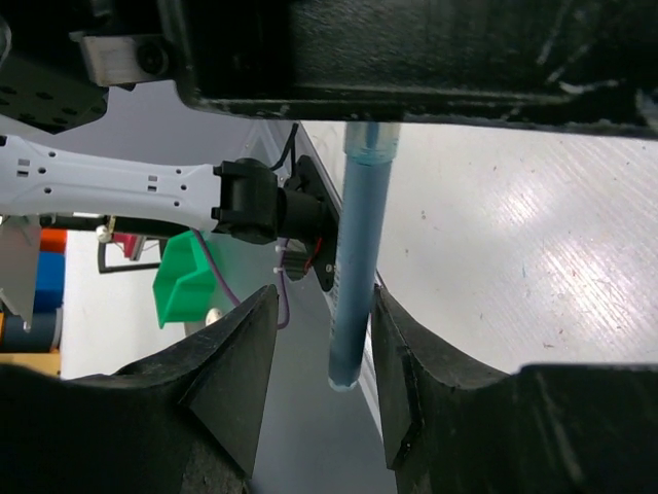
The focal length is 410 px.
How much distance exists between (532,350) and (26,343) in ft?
9.395

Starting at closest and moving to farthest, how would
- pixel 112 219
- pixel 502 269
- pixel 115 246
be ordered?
pixel 502 269
pixel 112 219
pixel 115 246

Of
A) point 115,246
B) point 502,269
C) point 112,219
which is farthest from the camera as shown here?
point 115,246

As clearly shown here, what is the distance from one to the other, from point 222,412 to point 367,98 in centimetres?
6.8

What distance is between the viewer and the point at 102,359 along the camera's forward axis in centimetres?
242.6

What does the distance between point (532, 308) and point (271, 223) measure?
27.8cm

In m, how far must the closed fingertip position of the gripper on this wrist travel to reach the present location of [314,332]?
0.396

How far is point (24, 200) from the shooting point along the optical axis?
0.351 m

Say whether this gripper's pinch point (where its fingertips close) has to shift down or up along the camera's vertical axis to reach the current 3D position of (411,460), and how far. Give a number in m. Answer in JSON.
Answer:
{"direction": "down", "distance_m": 0.020}

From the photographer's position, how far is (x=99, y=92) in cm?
17.5

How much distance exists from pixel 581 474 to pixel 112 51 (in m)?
0.096

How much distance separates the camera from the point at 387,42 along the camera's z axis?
0.216 feet

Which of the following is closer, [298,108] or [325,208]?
[298,108]

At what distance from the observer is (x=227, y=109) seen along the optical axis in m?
0.078

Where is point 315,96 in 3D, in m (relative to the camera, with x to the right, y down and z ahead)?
(-0.004, -0.027, 0.073)

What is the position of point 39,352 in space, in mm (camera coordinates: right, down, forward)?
(-1766, 637, 2368)

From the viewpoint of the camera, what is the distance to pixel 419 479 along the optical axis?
7.2cm

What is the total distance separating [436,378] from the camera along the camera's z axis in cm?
6.9

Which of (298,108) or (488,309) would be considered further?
(488,309)

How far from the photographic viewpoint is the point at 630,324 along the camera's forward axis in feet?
0.836

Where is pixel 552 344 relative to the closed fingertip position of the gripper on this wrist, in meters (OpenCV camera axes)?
(0.163, 0.054, 0.143)

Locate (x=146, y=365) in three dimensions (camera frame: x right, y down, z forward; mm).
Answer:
(-37, 23, 78)

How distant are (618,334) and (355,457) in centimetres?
30.7

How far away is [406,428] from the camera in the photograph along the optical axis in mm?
72

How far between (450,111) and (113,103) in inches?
27.64

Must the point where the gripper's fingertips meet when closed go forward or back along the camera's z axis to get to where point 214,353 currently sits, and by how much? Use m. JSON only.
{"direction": "back", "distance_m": 0.064}

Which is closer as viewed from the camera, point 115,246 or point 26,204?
point 26,204
